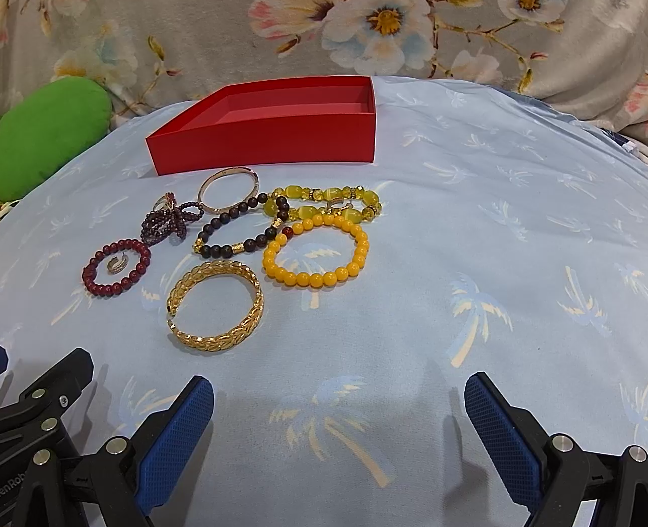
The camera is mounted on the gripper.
Which lies at a shorter distance from the camera: the spot at pixel (365, 280) or the spot at pixel (325, 186)?
the spot at pixel (365, 280)
Which lies at a shorter distance from the camera: the spot at pixel (449, 261) or the spot at pixel (319, 218)?
the spot at pixel (449, 261)
Which lies at a shorter distance from the camera: the spot at pixel (295, 350) or the spot at pixel (333, 411)?
the spot at pixel (333, 411)
Is the camera more than 200 millimetres away from the spot at pixel (581, 411)? Write 1 for yes and 0 for no.
0
How distant is the spot at pixel (295, 350) from the spot at pixel (333, 411)? No need to be exact. Don't use digits.
thirty-five millimetres
